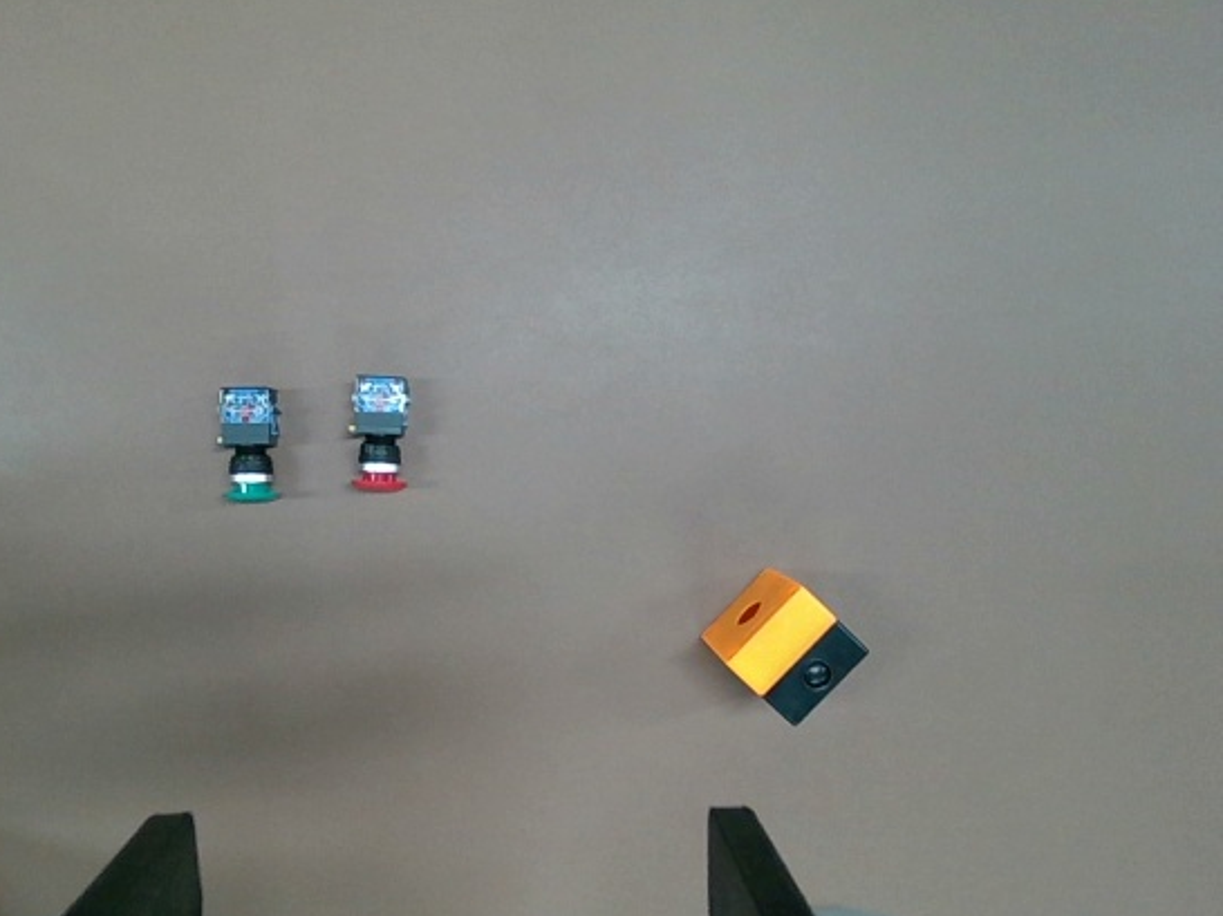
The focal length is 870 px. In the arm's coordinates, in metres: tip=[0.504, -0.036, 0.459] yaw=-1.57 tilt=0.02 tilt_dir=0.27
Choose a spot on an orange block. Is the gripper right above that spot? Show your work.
Orange block: pixel (782, 641)
Where the gripper would land: (494, 530)
Gap right in the image ≈ 0.190 m
Gap up in the image ≈ -0.067 m
Image right, in the arm's axes = (cos(yaw), sin(yaw)) = (cos(-1.57), sin(-1.57)) = (0.001, -1.000)
Image up, in the arm's axes = (-sin(yaw), cos(yaw)) = (1.000, 0.001)
Move = gap right · image right + gap up · image up = 0.190 · (0.001, -1.000) + (-0.067) · (1.000, 0.001) = (-0.067, -0.190) m
Target = tip + move = (0.504, -0.036) + (-0.067, -0.190) = (0.437, -0.226) m
Distance to move = √((-0.067)² + (-0.190)²) = 0.201 m
Lined up (within 0.02 m)? 0.201 ≥ 0.02, so no
